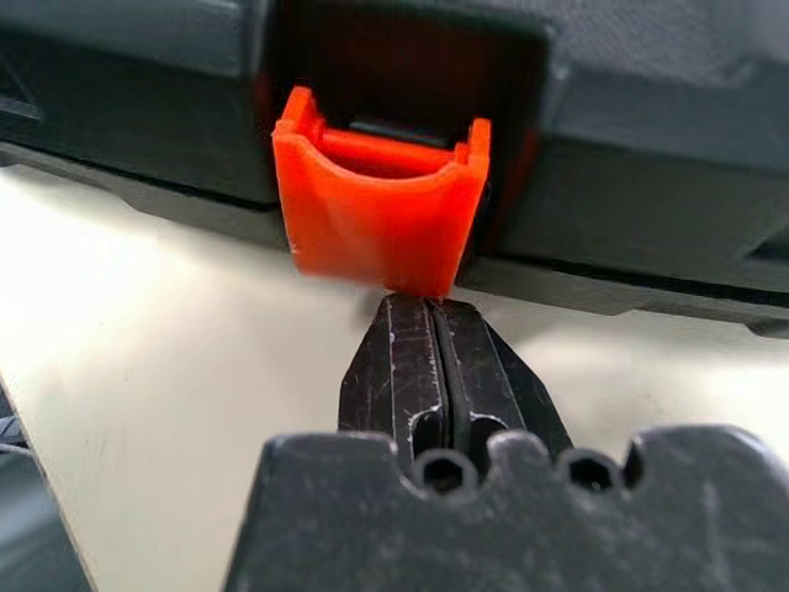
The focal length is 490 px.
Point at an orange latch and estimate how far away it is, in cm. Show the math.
Position in the image: (379, 201)
Edge pixels: (277, 176), (476, 211)
Size in pixels = sqrt((476 - 277)^2 + (211 - 176)^2) = 202 px
True size ≈ 2.7 cm
Distance = focal length * true size / size in pixels = 490 * 2.7 / 202 = 6.5 cm
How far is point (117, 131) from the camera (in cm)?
7.1
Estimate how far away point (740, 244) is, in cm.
6.6
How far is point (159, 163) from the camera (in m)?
0.077
